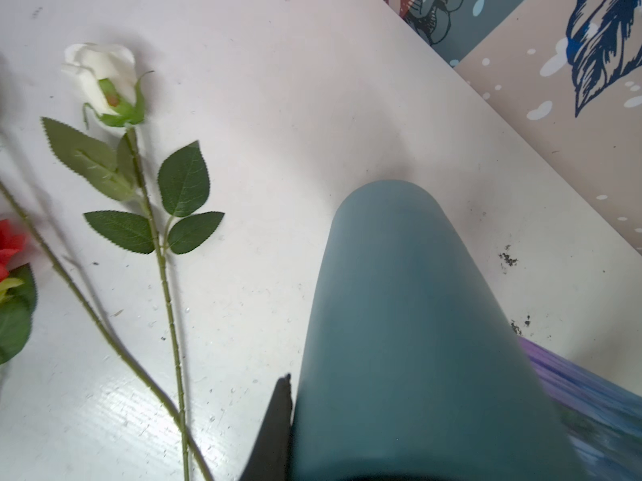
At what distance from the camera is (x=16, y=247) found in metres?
0.19

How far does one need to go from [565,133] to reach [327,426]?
45.7 cm

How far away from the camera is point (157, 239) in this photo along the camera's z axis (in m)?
0.23

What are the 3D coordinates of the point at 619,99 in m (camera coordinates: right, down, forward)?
(0.315, -0.141, 0.306)

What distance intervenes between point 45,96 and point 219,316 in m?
0.24

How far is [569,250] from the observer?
0.39m

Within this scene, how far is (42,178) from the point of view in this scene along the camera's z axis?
0.707 feet

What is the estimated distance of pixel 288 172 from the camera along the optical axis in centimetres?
27.8

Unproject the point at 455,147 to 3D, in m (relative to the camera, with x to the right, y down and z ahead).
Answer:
(0.163, -0.107, 0.340)

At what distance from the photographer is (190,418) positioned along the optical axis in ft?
0.80

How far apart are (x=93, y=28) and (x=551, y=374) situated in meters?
0.44

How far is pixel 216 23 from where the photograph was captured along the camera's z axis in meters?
0.26

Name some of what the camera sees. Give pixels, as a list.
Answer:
- teal vase (411, 333)

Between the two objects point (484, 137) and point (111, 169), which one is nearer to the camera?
point (111, 169)

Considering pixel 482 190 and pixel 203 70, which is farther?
pixel 482 190

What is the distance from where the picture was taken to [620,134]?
1.091 feet

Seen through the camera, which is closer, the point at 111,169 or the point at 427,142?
the point at 111,169

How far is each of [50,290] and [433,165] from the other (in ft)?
1.31
